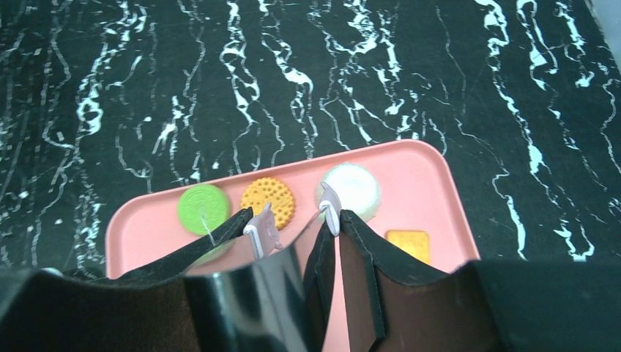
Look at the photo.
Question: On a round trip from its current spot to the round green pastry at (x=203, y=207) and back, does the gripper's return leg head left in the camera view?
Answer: no

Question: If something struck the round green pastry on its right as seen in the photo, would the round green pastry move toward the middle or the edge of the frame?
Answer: the edge

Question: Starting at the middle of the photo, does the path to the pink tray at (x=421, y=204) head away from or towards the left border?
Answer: away from

